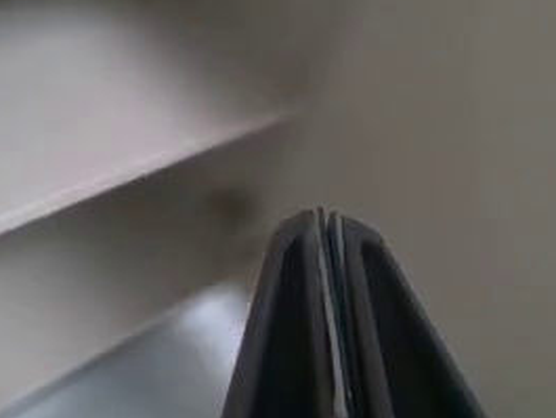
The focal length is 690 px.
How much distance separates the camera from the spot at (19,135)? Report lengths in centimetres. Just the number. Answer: 51.1
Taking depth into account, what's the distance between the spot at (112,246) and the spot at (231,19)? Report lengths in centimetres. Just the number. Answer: 30.2
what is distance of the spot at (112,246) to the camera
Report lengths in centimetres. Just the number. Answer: 80.4
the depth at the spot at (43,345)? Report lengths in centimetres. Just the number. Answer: 69.6
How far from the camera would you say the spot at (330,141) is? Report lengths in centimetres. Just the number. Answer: 64.1
